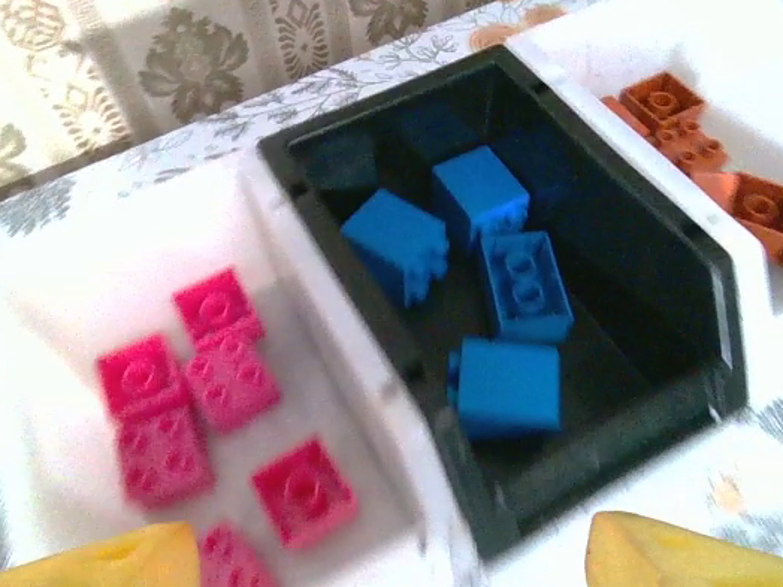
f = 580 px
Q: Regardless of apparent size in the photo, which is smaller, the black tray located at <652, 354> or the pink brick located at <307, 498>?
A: the pink brick
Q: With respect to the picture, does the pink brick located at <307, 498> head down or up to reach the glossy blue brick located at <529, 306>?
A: up
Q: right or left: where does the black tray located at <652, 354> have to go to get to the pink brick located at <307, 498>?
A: left
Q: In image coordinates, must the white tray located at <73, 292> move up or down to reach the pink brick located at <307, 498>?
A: down
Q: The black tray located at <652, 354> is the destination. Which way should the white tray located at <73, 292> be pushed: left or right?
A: right
